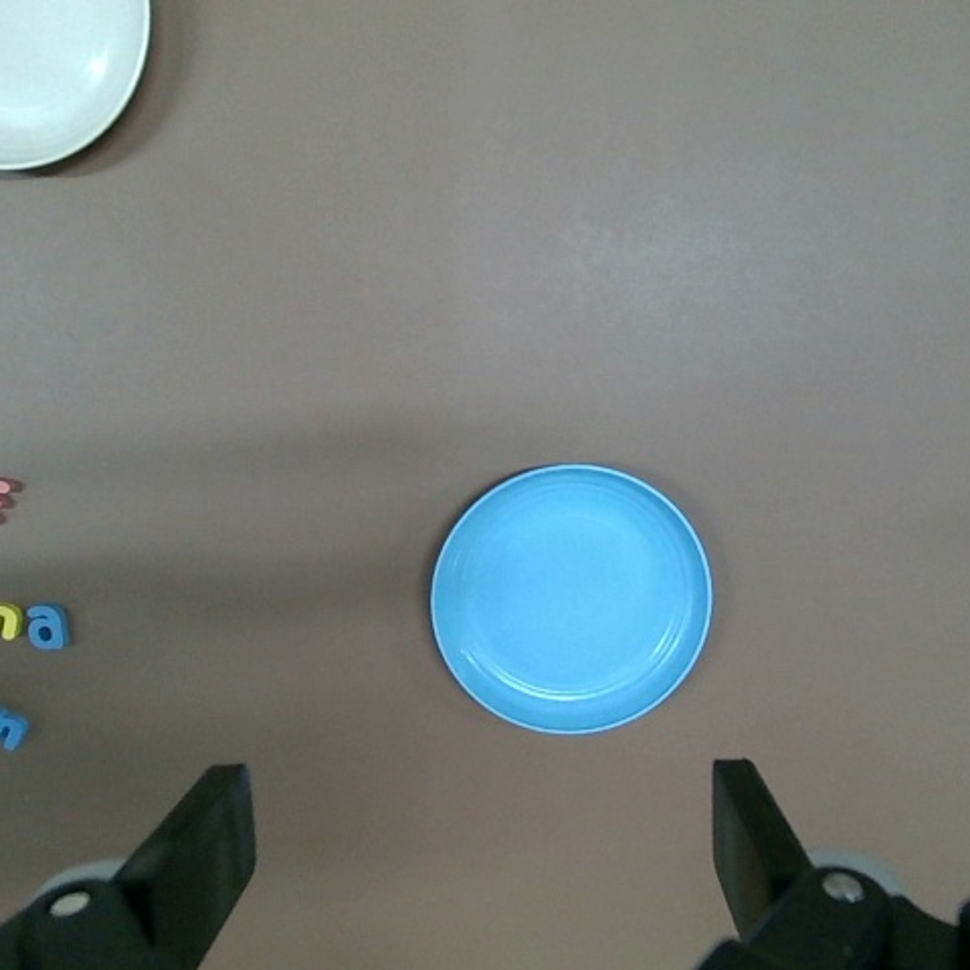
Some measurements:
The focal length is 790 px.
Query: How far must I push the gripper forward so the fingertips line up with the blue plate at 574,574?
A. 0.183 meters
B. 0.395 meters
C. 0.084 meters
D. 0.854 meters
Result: B
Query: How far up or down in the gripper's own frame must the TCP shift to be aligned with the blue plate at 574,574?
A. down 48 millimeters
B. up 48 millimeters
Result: A
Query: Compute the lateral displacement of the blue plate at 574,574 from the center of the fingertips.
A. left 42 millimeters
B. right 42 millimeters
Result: B
